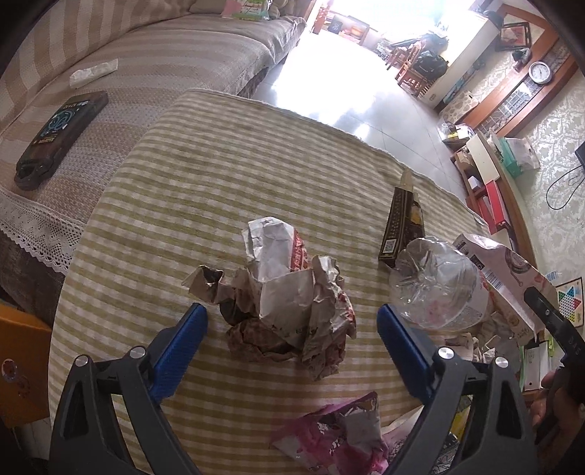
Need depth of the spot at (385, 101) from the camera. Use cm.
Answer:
Approx. 152.8 cm
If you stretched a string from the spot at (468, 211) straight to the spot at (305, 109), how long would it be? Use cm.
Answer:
Approx. 98.1 cm
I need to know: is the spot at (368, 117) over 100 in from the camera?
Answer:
No
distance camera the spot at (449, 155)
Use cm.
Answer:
Approx. 155.1 cm
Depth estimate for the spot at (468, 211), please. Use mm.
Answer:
Approx. 296 mm
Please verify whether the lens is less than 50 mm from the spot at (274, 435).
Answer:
No
